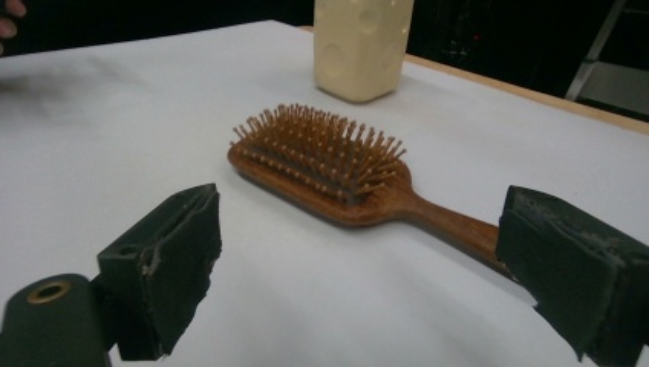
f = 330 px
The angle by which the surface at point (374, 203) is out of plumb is 76 deg.
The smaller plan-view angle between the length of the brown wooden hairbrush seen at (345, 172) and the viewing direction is 58 deg.
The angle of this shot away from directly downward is 53 deg.
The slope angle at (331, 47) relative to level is 90 deg.
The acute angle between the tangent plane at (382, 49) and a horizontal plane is 89 deg.
